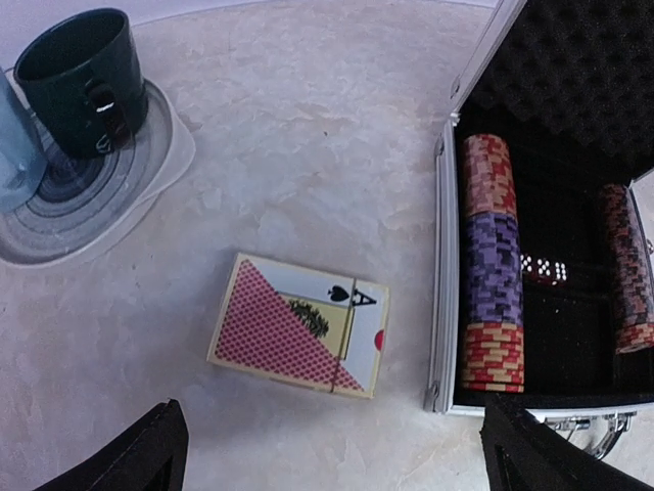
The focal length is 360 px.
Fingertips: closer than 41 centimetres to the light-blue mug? Yes.
